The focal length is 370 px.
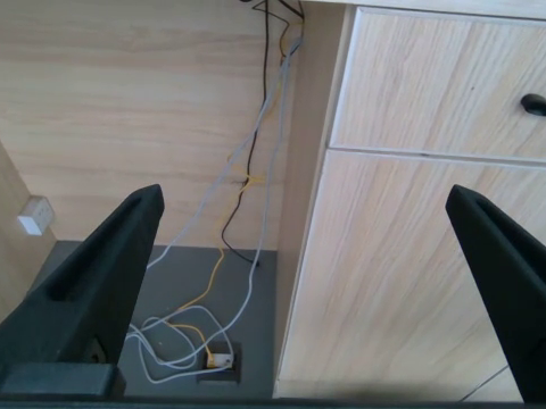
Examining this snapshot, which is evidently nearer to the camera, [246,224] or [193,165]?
[193,165]

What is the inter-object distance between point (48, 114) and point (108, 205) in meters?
0.32

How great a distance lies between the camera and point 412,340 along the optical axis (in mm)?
593

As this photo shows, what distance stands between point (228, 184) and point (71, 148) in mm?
418

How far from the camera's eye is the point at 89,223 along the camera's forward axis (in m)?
1.25

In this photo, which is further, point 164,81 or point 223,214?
point 223,214

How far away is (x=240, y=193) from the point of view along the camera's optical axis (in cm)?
111.0

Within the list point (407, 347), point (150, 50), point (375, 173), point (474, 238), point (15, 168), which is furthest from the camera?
point (15, 168)

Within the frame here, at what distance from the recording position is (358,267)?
18.10 inches

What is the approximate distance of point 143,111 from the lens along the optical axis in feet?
3.10

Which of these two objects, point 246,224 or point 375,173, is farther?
point 246,224

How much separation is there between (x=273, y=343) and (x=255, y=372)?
0.293ft

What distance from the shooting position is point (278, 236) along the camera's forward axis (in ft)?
4.02

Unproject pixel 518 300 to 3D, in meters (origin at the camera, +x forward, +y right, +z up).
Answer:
(0.092, 0.059, -0.023)

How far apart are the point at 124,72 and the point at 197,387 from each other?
31.49 inches

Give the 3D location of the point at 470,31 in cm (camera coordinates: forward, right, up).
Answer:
(25.8, 13.0, 11.4)

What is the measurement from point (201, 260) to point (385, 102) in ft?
3.40

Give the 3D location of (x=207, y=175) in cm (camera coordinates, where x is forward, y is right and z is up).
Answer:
(106.9, -17.7, 7.2)

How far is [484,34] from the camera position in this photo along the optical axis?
259 millimetres

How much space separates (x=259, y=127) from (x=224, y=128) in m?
0.09

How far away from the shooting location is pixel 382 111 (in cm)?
30.5

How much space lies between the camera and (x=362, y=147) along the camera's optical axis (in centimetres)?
33.0

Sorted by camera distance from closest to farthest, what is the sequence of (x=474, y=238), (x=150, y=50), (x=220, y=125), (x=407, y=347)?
(x=474, y=238) < (x=407, y=347) < (x=150, y=50) < (x=220, y=125)
